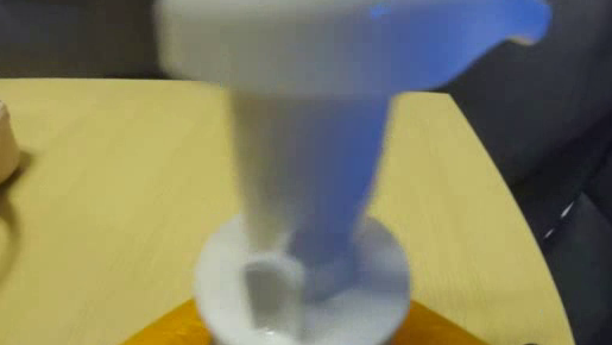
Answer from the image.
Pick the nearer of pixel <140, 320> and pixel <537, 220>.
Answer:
pixel <140, 320>
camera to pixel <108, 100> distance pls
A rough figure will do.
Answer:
~50 cm
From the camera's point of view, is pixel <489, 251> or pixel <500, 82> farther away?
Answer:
pixel <500, 82>
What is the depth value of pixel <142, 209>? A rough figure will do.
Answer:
~33 cm
